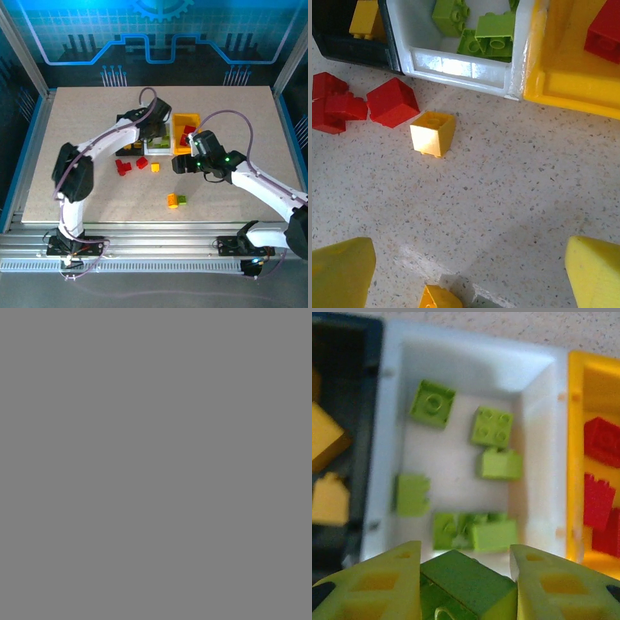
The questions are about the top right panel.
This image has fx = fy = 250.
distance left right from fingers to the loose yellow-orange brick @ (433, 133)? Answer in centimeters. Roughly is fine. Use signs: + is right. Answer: -3
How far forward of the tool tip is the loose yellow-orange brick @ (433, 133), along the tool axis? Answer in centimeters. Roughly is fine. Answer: 14
